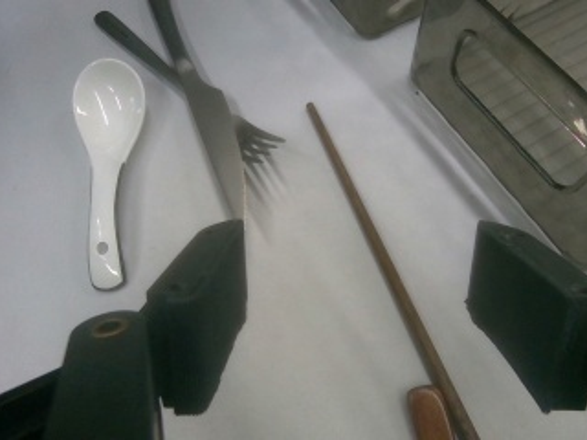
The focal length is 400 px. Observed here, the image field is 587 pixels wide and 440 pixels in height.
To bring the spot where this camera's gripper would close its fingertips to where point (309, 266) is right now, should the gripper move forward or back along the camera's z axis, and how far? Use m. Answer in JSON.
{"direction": "forward", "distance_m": 0.089}

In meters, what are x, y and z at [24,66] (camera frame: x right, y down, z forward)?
(-0.178, -0.102, 0.277)

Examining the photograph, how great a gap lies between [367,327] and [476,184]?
9.7 centimetres

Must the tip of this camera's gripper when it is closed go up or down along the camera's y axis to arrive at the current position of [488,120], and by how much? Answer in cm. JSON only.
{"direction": "up", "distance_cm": 5.8}

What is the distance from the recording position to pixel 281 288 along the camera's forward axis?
19.8cm

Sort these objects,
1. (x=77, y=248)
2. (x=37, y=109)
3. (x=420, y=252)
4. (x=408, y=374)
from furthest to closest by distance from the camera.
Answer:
1. (x=37, y=109)
2. (x=77, y=248)
3. (x=420, y=252)
4. (x=408, y=374)

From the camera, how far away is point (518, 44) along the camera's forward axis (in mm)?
149

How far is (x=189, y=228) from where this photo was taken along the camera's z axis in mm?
216

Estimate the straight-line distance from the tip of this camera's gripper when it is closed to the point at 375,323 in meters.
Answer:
0.087

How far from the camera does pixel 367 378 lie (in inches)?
6.96

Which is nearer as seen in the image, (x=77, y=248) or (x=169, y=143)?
(x=77, y=248)

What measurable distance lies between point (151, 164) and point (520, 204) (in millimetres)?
204

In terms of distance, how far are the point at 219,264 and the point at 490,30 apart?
0.153m

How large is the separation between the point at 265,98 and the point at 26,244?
0.511ft

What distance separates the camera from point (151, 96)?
25.5 cm

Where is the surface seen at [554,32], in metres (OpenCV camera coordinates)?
(0.166, -0.120, 0.240)

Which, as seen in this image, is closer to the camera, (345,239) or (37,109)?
(345,239)

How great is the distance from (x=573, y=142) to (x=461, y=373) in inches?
5.61

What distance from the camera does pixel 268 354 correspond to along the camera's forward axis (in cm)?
18.6

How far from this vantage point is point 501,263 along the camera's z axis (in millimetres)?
84

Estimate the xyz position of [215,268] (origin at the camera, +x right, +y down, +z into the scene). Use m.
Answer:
(-0.015, 0.009, 0.078)

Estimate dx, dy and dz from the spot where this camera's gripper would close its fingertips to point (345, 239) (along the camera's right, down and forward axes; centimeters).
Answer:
(1.0, 0.1, 9.3)

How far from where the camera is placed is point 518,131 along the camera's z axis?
0.215m

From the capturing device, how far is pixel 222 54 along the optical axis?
264 millimetres

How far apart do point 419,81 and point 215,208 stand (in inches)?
5.46

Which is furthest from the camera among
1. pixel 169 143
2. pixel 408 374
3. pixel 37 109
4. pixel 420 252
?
pixel 37 109

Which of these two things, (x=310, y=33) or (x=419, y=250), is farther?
(x=310, y=33)
